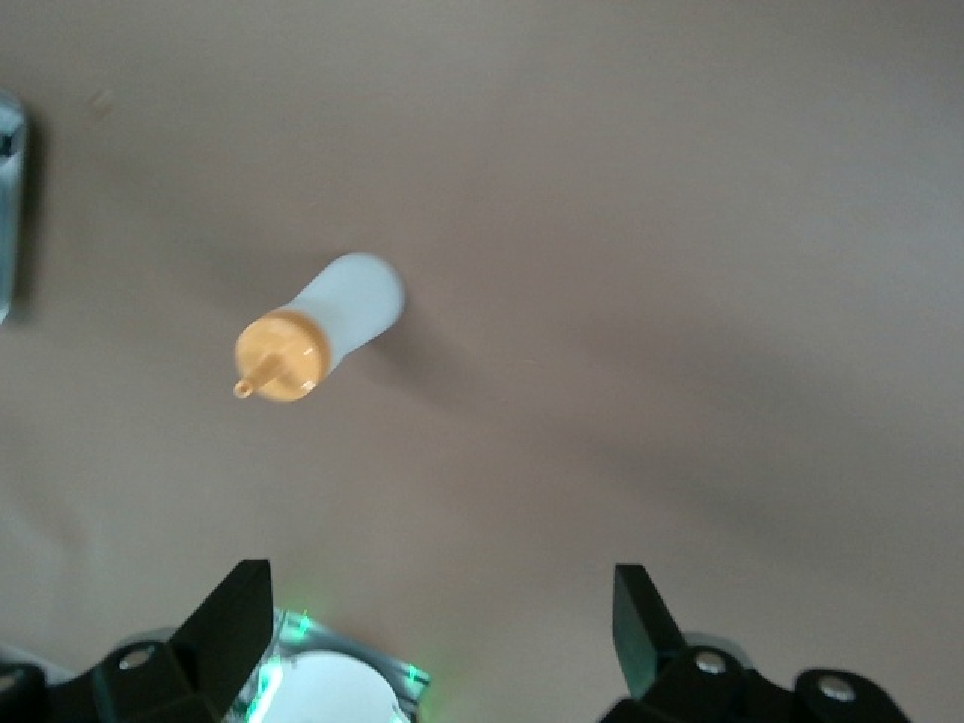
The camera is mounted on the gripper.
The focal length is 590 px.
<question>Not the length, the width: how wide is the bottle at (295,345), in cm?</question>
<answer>I'd say 4.9 cm.</answer>
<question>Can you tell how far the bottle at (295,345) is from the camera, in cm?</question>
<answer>Roughly 34.0 cm from the viewpoint.</answer>
